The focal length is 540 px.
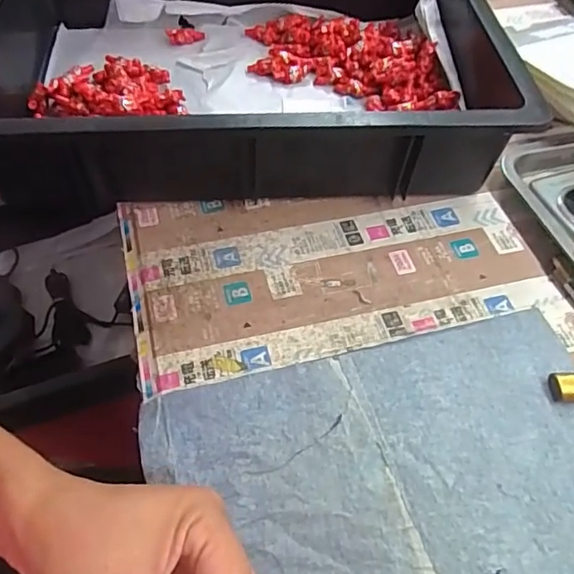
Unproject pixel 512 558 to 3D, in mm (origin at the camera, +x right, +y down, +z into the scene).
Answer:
(127, 156, 313)

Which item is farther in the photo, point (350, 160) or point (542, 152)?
point (542, 152)

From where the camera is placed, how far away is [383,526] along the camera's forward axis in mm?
319

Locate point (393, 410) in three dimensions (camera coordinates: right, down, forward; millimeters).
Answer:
(69, 83, 364)

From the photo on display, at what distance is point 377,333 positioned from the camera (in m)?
0.40

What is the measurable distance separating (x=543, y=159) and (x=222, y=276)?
1.036 ft

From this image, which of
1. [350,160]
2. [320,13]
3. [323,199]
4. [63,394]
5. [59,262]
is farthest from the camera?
[59,262]

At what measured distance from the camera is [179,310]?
40.1cm

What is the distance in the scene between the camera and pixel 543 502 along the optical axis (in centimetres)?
33.3

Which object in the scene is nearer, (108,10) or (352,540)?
(352,540)

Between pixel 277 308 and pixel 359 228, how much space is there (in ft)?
0.35

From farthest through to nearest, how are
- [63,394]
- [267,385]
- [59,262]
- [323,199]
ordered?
[59,262] → [63,394] → [323,199] → [267,385]

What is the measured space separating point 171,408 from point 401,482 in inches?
6.03

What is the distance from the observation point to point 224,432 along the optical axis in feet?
1.13

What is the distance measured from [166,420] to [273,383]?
7.5 cm

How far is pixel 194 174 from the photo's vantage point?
42.6cm

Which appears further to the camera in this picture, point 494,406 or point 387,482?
point 494,406

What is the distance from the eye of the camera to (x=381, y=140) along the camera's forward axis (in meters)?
0.41

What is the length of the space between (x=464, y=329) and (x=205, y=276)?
0.651 feet

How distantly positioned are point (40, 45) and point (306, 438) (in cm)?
52.3

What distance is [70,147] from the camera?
0.39 meters

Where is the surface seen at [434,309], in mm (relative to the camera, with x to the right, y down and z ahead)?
(110, 18, 415)

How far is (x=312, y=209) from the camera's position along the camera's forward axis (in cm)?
47.1
